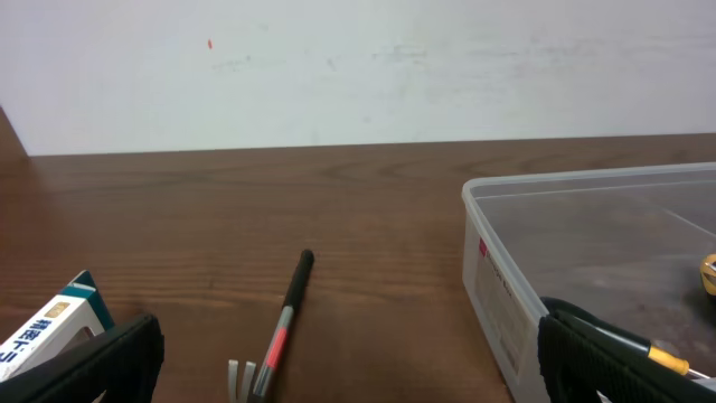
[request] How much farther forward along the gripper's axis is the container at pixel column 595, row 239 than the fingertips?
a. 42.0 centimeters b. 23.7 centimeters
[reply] b
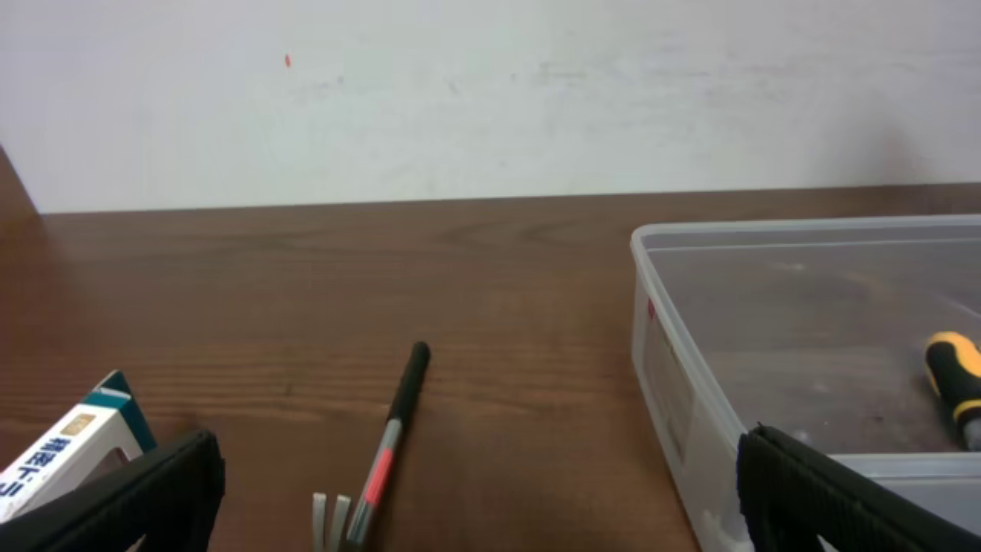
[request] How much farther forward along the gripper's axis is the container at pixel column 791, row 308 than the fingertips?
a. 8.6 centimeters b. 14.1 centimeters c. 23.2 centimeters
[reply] c
